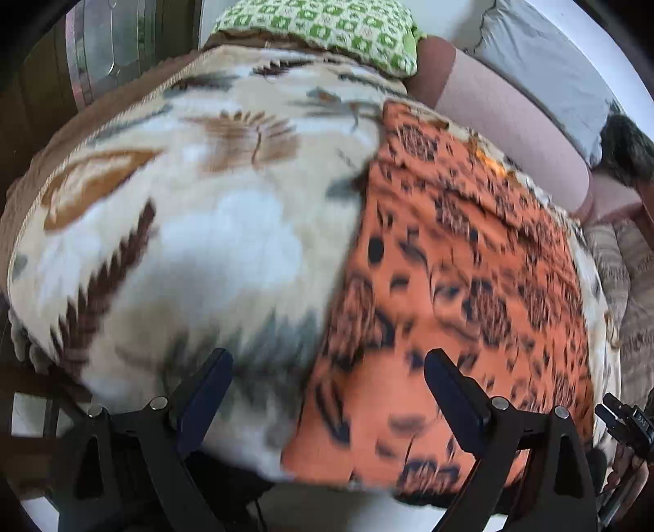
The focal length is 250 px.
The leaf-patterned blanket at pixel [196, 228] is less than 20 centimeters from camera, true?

yep

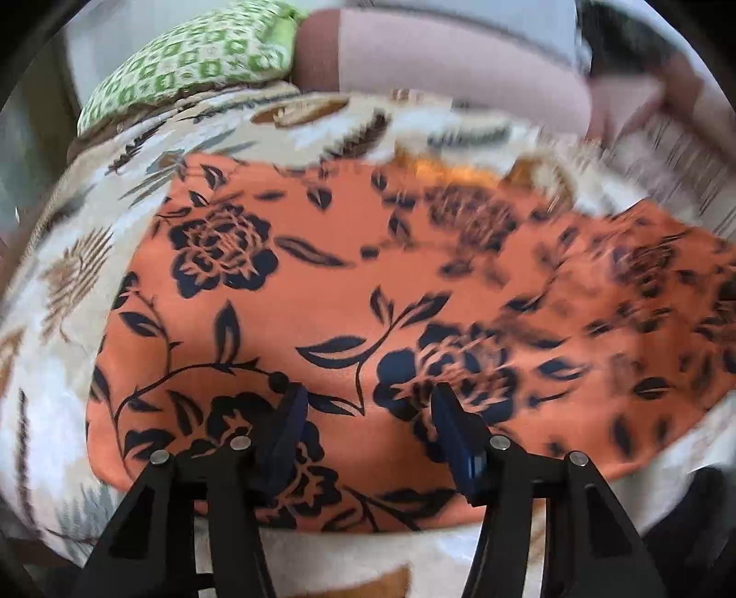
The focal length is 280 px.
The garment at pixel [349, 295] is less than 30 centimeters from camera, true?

yep

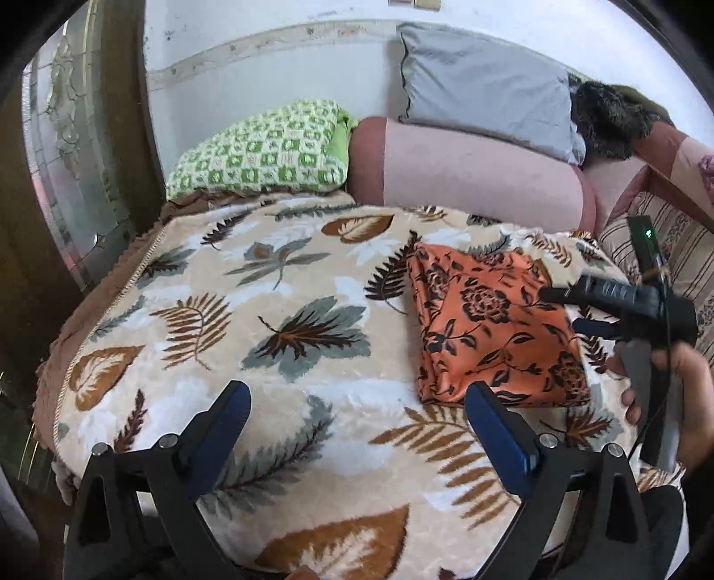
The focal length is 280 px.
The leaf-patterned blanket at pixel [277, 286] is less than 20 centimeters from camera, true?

nope

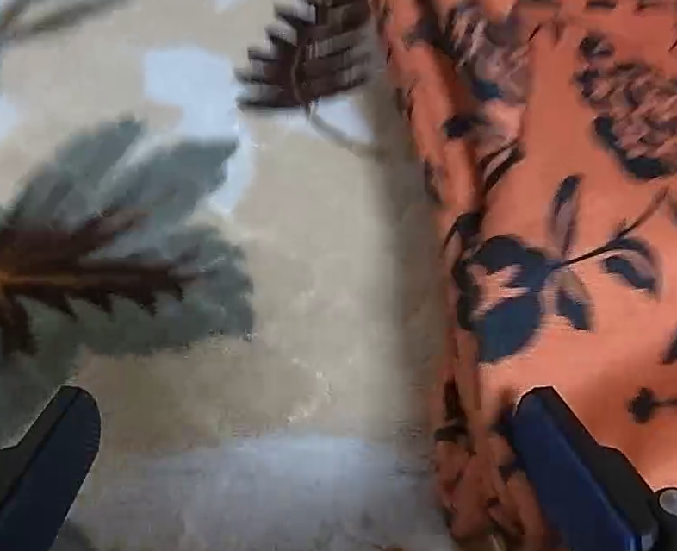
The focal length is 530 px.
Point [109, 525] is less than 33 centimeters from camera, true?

yep

